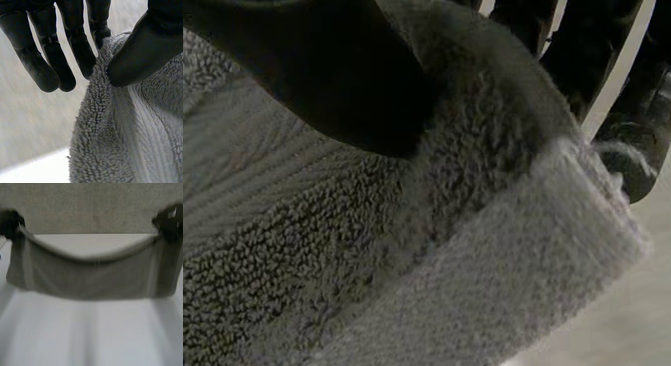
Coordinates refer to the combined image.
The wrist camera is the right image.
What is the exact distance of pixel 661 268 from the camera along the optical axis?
545 millimetres

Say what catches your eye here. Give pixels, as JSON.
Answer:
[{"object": "towel", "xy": [298, 287]}]

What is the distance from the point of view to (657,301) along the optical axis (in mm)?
547

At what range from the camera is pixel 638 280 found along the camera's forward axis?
1.831 feet

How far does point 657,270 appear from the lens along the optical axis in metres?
0.55

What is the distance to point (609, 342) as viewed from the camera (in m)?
0.57
